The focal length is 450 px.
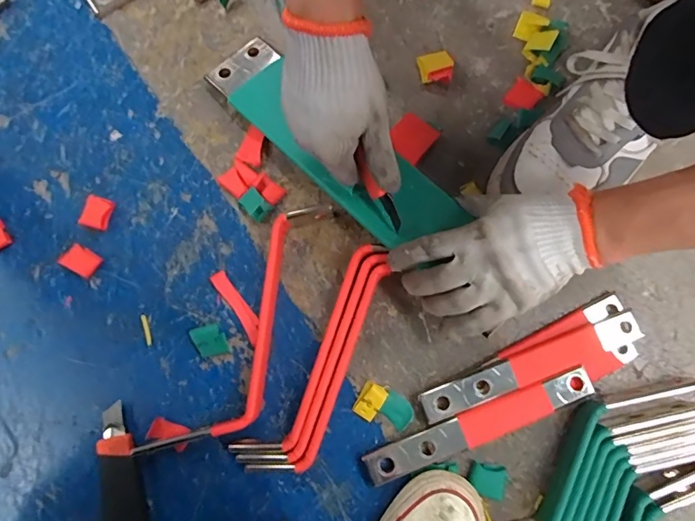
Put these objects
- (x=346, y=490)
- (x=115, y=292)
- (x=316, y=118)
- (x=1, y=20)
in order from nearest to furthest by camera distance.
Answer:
(x=316, y=118) < (x=346, y=490) < (x=115, y=292) < (x=1, y=20)

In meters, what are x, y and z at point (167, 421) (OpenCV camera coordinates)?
(-0.167, 0.149, 0.431)

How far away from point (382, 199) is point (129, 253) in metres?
0.264

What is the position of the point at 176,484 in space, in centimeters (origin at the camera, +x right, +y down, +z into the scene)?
(-15.4, 20.3, 42.1)

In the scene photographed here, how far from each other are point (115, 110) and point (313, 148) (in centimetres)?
26.8

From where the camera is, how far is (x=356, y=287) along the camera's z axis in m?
0.428

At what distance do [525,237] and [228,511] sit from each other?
1.170 ft

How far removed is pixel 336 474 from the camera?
1.386 feet

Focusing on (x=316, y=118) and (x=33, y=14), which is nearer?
(x=316, y=118)

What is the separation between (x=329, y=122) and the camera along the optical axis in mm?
352

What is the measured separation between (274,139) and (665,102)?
1.125ft

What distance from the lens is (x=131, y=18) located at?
1.730 ft

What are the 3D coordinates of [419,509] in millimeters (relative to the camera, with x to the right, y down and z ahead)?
(61, 208, 378)

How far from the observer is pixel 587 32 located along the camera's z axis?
19.43 inches

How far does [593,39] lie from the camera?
491mm

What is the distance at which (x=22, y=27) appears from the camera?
0.525 metres

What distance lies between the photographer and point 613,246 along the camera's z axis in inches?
13.47

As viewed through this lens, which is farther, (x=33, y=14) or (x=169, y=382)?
(x=33, y=14)

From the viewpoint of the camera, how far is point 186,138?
0.496 meters

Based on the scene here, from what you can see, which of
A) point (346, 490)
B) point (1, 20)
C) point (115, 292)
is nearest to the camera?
point (346, 490)

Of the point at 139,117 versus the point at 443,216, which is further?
the point at 139,117

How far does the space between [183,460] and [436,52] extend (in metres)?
0.480

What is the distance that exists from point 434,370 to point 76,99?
0.476 metres
